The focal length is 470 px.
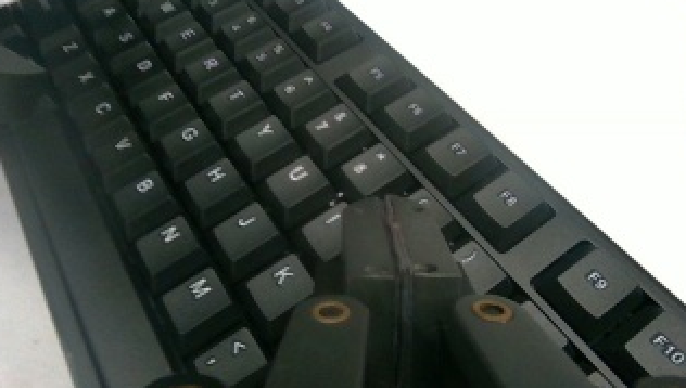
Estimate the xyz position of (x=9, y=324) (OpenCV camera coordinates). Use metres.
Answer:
(-0.098, 0.038, 0.136)

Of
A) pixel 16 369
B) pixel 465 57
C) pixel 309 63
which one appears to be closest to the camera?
pixel 16 369

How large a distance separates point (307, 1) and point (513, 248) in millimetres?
112

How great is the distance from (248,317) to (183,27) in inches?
4.40

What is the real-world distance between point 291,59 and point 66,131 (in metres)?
0.077

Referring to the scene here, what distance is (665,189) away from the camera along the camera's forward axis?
5.76 inches

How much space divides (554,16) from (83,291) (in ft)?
0.633

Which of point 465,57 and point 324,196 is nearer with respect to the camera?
point 324,196

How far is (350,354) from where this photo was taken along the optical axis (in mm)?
60

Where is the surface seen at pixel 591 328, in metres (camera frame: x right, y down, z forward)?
(0.055, 0.030, 0.104)

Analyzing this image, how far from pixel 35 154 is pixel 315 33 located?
98 millimetres

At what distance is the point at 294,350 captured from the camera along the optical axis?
0.060 m

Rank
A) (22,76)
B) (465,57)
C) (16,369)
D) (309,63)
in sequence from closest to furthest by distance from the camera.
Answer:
(22,76) < (16,369) < (309,63) < (465,57)

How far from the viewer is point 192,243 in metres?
0.124

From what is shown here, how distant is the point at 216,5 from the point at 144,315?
0.116 m

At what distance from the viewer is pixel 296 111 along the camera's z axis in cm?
14.4

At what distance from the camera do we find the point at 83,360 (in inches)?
4.49

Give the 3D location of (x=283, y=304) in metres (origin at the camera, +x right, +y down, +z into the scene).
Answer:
(-0.014, 0.027, 0.112)

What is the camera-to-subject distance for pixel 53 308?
0.404 ft

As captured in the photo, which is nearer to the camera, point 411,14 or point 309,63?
point 309,63

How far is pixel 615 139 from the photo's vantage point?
0.157 m

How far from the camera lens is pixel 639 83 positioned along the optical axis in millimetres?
169
